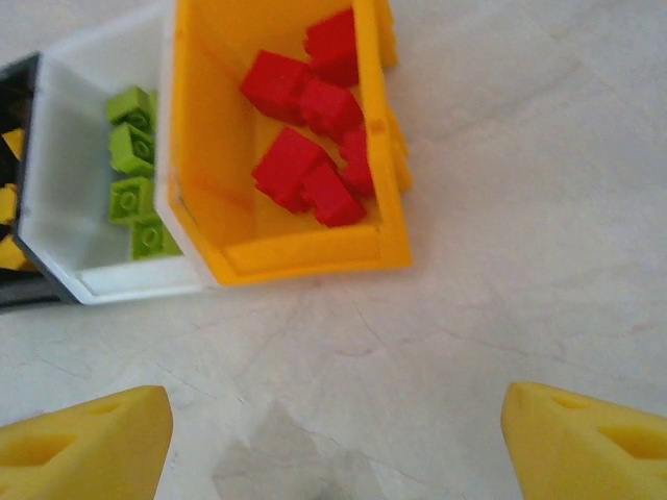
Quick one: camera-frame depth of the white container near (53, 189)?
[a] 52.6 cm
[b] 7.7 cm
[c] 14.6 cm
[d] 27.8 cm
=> d
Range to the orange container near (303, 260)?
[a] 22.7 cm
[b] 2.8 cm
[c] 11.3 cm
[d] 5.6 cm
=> a
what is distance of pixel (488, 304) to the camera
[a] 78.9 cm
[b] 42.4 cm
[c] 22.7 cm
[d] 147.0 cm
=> c
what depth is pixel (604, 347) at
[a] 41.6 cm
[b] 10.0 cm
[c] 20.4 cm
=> c
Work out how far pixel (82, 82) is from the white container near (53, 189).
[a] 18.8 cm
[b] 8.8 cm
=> b
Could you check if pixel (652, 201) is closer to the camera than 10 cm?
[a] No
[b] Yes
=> a
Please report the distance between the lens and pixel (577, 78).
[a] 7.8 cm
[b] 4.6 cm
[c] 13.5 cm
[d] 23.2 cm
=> d
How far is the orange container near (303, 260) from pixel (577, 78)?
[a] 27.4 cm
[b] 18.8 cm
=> b
